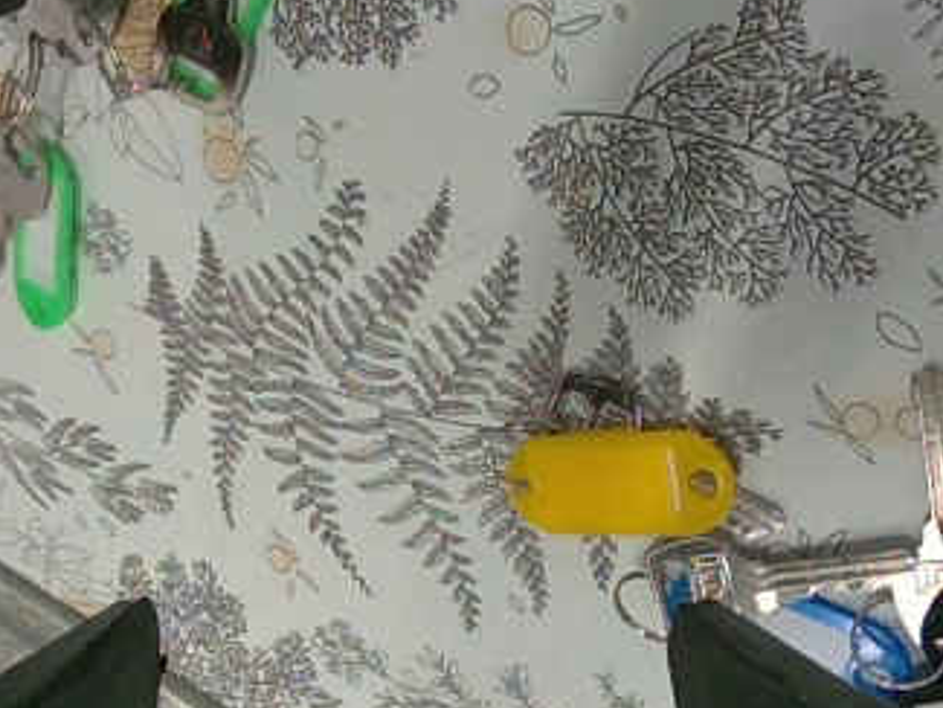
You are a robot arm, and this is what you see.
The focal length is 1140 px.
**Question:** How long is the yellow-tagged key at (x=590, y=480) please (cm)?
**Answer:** Approx. 4.7 cm.

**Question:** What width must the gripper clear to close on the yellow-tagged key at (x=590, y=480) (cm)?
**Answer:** Approx. 2.1 cm.

